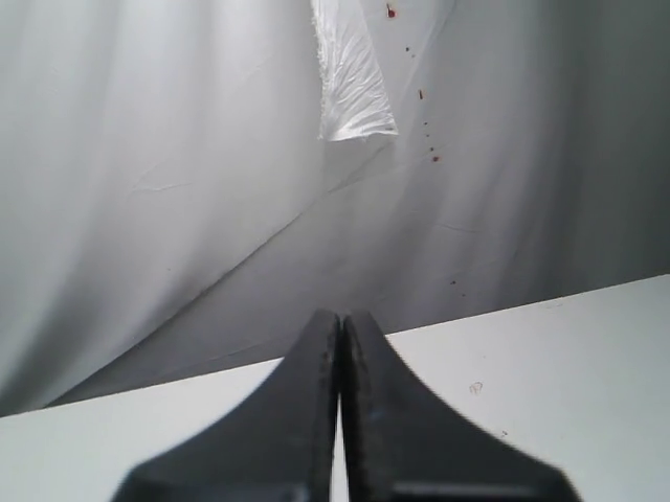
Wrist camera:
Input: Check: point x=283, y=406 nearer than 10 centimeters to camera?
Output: yes
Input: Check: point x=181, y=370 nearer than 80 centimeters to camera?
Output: no
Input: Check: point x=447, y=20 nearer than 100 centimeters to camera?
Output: yes
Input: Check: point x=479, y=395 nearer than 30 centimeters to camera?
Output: no
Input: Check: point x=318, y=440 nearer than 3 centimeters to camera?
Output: no
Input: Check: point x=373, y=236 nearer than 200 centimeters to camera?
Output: yes
